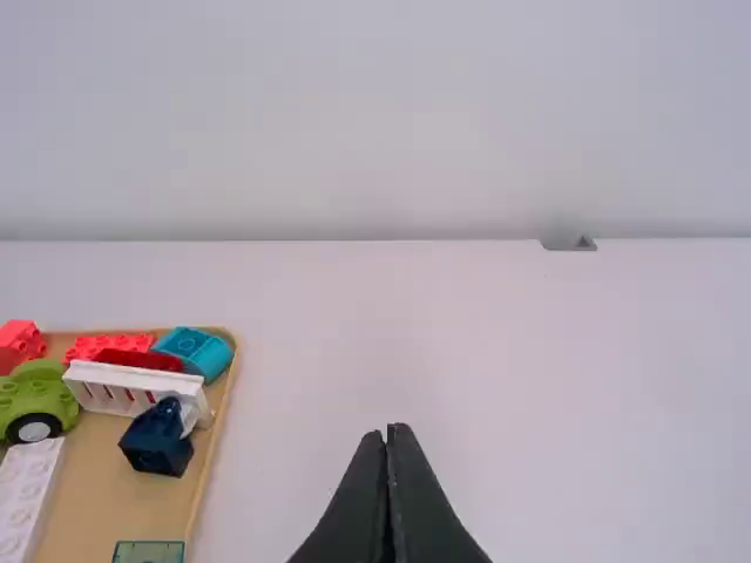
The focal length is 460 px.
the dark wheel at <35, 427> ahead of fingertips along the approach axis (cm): 15.7
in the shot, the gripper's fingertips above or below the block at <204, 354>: below
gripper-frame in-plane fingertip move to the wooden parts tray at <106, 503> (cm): left: 17.0; down: 16.7
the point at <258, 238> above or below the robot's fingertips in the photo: above
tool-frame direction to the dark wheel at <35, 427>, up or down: down
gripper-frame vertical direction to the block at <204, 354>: down
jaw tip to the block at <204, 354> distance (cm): 30.0
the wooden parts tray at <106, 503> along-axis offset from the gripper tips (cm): 11.8
